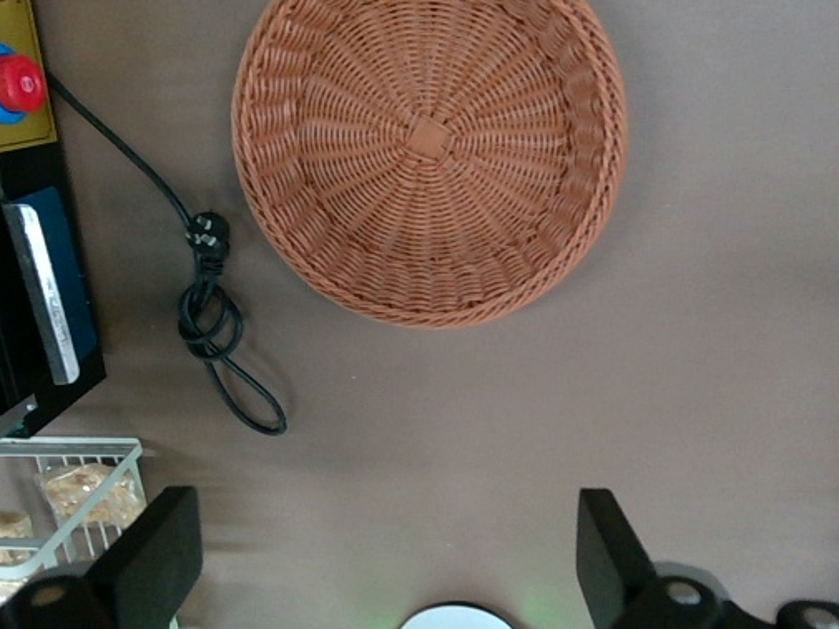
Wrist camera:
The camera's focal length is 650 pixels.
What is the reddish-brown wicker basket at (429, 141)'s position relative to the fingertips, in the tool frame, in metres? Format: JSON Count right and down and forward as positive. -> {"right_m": 0.005, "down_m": -0.112, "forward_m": 0.371}
